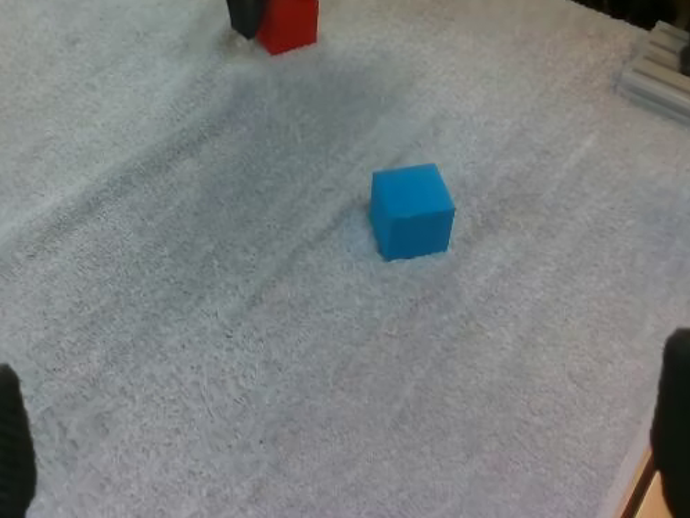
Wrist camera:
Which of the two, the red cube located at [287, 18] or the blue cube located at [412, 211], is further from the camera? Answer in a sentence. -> The red cube is further.
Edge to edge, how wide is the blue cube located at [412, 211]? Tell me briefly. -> Just about 5.2 centimeters.
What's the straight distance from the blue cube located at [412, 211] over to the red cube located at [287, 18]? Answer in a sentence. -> I'd say 20.6 centimeters.
